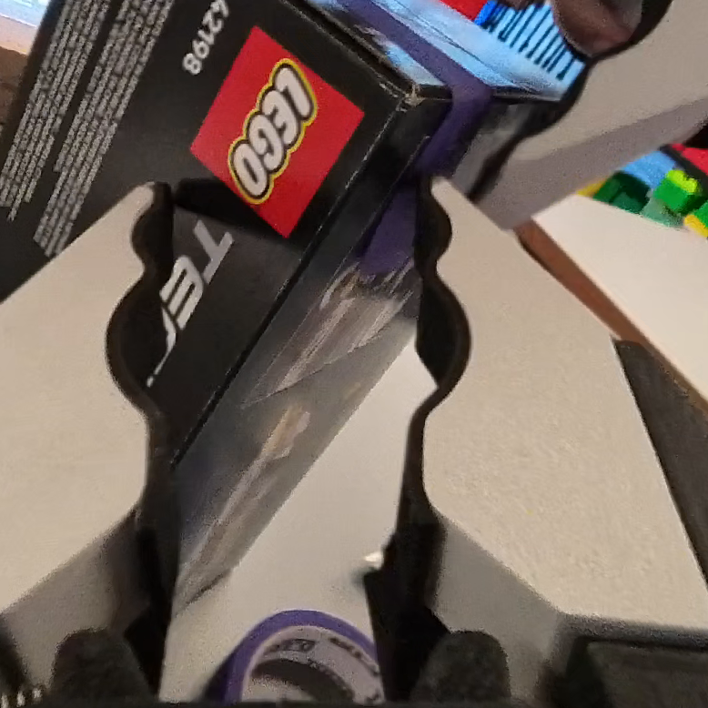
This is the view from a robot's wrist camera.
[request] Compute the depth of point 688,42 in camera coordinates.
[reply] approximately 5.9 inches
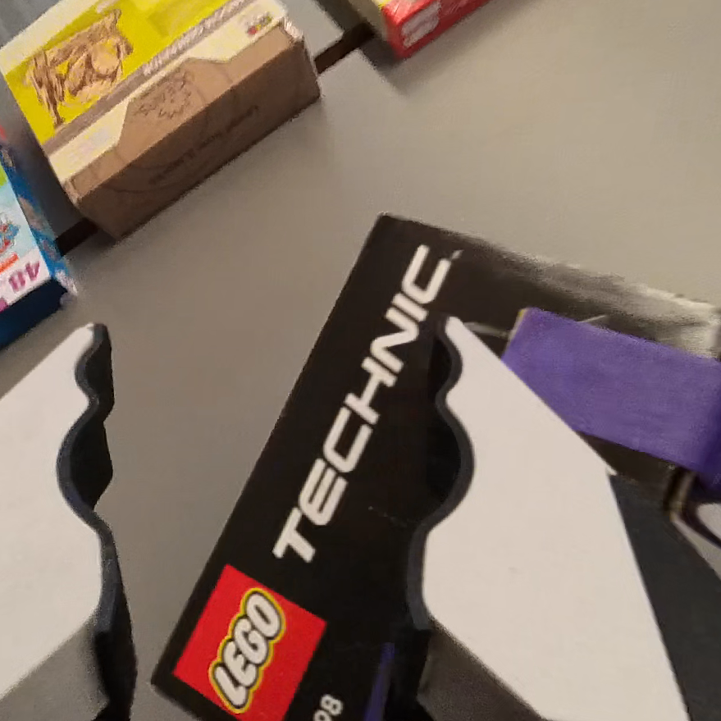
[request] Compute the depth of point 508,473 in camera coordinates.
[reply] approximately 3.7 inches
